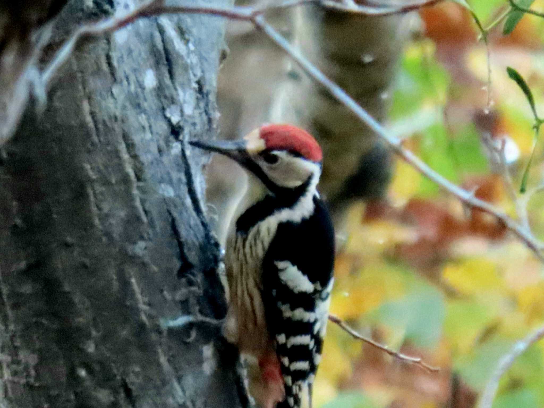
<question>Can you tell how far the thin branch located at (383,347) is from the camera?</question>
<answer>58.8 cm</answer>
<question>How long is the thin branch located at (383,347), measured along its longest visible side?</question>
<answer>5.5 cm</answer>
